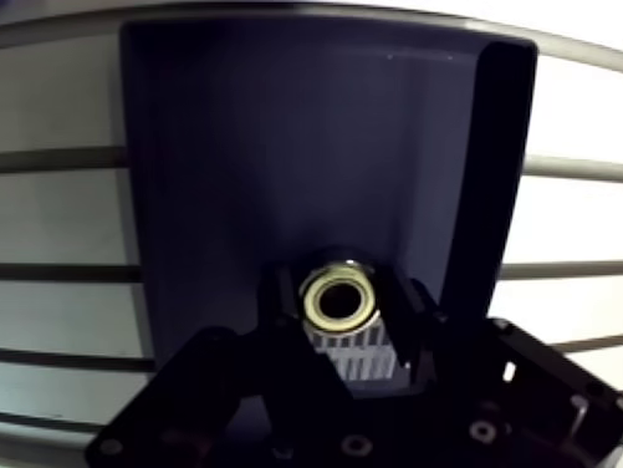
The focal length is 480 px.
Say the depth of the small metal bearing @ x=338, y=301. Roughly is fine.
0.18 metres.
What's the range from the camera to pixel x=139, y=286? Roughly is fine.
0.19 metres.
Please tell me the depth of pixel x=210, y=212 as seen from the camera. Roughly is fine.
0.17 metres.
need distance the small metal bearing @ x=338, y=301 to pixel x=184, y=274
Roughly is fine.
0.06 metres.
